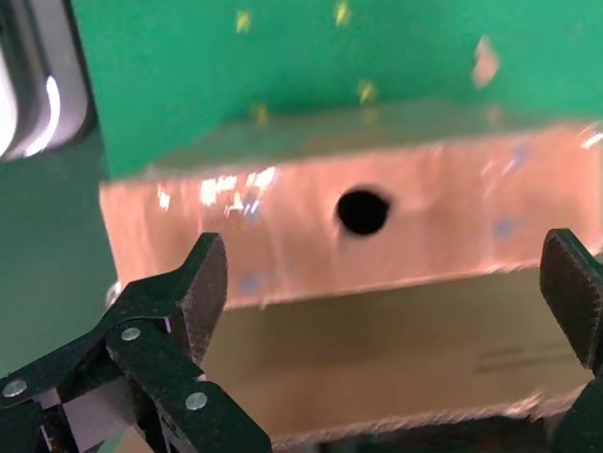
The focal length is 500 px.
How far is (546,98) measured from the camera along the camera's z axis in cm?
37.5

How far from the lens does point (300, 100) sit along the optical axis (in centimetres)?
39.3

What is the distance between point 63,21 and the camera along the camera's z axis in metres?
0.393

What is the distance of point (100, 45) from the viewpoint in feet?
1.296

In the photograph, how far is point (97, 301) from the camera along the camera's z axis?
1.516 feet

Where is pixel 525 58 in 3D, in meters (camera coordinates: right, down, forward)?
(0.173, -0.130, 0.368)

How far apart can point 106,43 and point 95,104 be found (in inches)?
1.87

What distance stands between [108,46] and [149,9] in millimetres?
43

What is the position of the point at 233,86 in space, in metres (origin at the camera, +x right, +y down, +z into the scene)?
(-0.052, -0.109, 0.395)

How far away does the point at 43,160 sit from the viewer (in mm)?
429

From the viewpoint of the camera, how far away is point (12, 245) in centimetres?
45.4

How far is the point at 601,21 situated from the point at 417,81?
147 mm

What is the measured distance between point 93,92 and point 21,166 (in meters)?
0.091

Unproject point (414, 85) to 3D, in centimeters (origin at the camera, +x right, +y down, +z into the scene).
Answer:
(8.8, -11.0, 38.2)

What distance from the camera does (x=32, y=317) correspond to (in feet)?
1.550

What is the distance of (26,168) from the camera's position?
1.420 ft

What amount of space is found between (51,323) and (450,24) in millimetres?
425

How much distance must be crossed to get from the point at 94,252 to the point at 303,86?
0.228m
